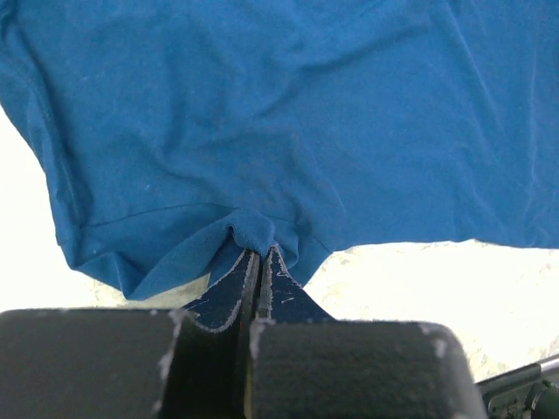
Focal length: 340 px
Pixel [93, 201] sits 21.3 cm from the camera.
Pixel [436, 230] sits 34.2 cm from the camera.
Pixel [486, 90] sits 36.0 cm from the camera.
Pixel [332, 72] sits 28.0 cm from the camera.
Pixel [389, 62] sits 30.5 cm from the camera.
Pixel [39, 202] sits 20.2 cm from the camera.
